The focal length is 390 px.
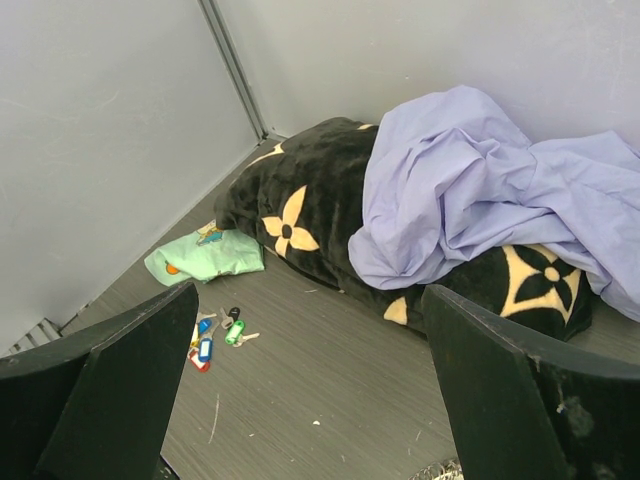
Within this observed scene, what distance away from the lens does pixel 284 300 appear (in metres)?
0.764

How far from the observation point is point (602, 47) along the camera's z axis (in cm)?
49.5

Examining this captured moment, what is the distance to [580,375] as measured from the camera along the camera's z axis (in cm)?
6.3

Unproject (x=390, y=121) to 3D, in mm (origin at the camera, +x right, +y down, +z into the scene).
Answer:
(118, -191, 609)

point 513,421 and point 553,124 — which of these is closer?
point 513,421

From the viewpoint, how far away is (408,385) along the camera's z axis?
61.2 centimetres

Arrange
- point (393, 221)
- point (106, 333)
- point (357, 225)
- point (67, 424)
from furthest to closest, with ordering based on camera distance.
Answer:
point (357, 225) → point (393, 221) → point (106, 333) → point (67, 424)

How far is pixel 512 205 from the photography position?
47.4 centimetres

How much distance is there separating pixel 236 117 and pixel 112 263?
19.67 inches

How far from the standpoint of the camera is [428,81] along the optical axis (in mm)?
689

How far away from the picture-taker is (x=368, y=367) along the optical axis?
2.116 feet

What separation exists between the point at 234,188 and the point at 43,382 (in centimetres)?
71.0

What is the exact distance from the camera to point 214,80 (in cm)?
98.2

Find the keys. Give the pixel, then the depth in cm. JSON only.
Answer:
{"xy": [213, 334], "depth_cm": 75.6}

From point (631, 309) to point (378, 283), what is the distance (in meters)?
0.306

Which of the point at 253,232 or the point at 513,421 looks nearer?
the point at 513,421

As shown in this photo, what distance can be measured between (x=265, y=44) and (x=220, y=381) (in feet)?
2.380

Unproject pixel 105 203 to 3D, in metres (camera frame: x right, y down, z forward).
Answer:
(-0.474, -0.093, 0.885)
